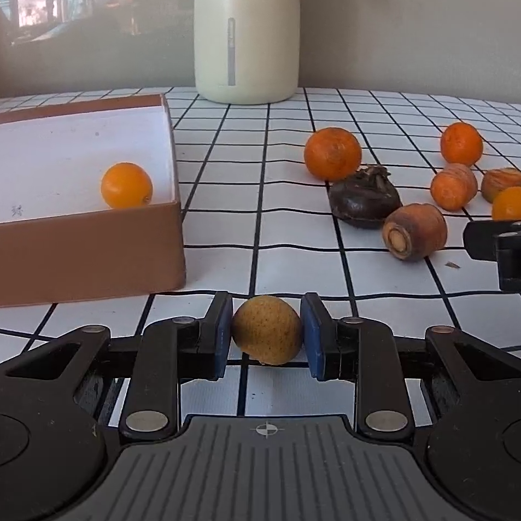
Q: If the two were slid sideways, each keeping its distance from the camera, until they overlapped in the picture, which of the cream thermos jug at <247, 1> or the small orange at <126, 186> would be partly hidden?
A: the cream thermos jug
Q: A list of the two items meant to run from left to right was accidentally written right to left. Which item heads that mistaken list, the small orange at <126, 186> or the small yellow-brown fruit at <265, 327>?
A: the small yellow-brown fruit
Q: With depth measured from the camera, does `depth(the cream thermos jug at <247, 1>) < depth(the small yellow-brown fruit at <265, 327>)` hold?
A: no
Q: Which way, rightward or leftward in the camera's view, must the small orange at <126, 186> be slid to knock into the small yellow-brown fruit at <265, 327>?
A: rightward
